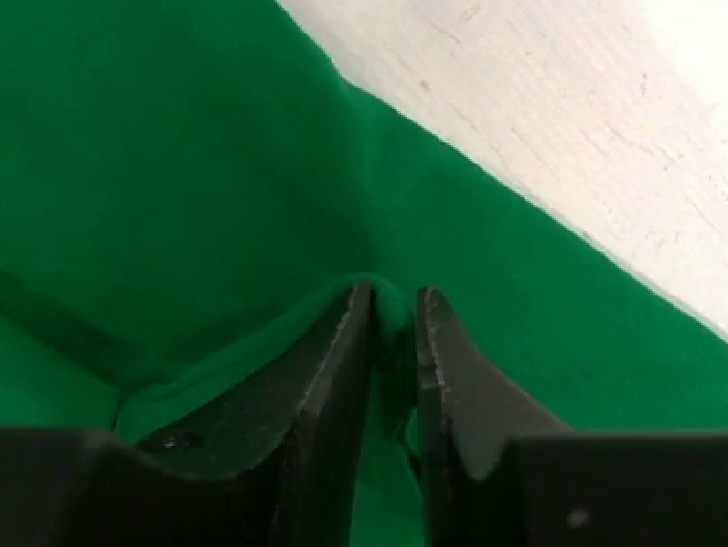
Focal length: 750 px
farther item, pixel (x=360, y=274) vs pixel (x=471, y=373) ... pixel (x=360, y=274)
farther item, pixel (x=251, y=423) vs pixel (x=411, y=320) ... pixel (x=411, y=320)
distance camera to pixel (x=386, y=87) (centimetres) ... 17.6
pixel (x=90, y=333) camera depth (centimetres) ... 17.4
